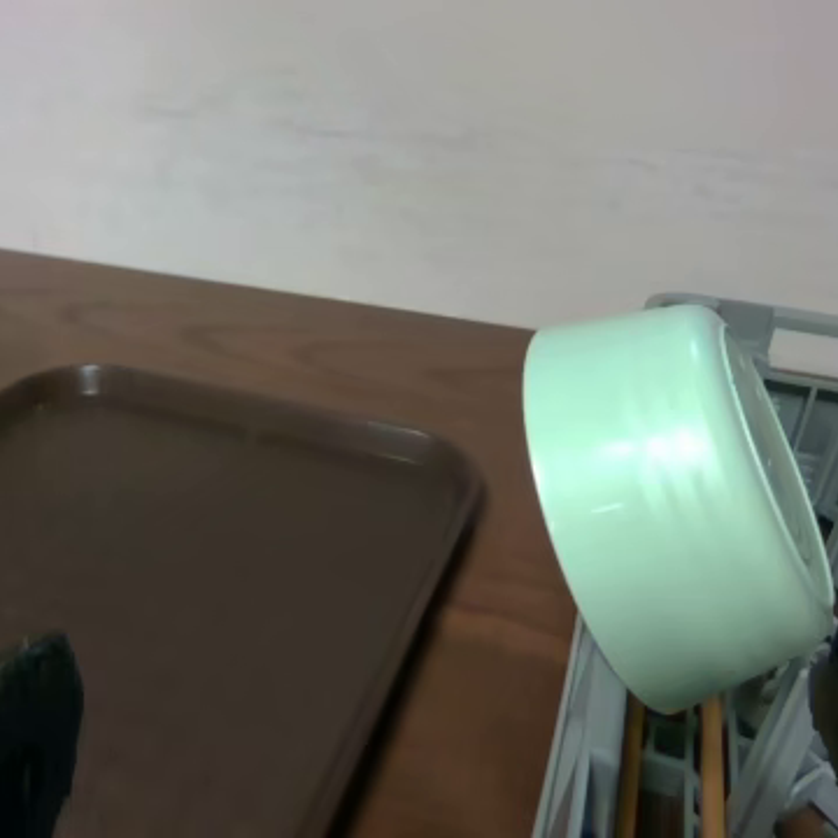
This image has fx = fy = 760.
By how much, and which way, is the brown serving tray at (217, 527) off to the side of the gripper? Tell me briefly.
Maybe 111mm to the left.
Along the gripper's pointing direction, how far is the fingertip plane from the brown serving tray at (217, 527)? Tell me briefly.
Around 248mm to go.
